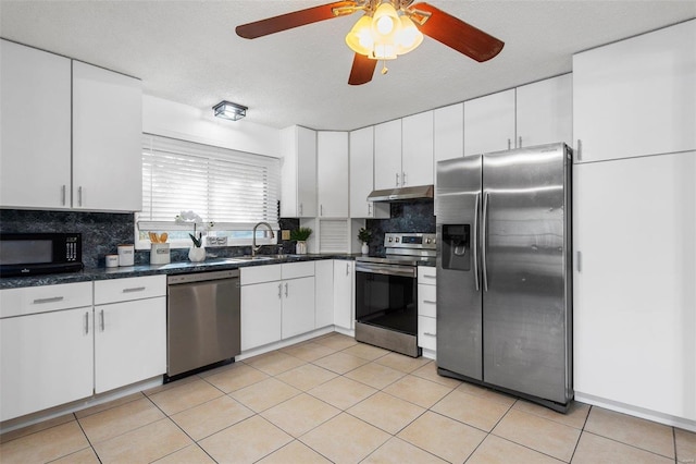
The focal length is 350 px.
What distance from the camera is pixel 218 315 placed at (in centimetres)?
304

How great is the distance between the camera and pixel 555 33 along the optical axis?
2.23 metres

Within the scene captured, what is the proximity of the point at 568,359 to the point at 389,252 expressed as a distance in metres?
2.19

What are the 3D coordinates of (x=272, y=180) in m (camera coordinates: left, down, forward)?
(0.94, -0.64, 4.29)

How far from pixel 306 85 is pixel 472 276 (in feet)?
6.95

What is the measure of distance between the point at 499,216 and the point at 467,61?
3.85 ft

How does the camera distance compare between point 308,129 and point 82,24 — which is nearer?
point 82,24

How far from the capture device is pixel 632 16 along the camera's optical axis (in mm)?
2062

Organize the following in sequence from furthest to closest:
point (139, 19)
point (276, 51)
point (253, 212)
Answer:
point (253, 212), point (276, 51), point (139, 19)

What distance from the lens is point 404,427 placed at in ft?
7.18

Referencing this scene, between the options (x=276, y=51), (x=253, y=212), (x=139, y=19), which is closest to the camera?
(x=139, y=19)

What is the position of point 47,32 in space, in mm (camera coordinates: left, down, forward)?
(1917, -1272, 2205)

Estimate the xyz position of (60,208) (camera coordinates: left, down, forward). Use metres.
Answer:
(2.08, -0.17, 2.50)

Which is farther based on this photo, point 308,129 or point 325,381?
point 308,129

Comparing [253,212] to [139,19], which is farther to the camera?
[253,212]

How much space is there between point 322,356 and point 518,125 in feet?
9.15

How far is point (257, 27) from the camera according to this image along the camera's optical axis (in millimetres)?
1460

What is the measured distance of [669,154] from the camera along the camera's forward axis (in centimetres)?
216

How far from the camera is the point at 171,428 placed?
2.17 metres

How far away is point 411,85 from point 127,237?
284cm

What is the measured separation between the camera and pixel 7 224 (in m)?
2.51

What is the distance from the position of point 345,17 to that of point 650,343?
2780mm

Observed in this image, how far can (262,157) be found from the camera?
4.20 m
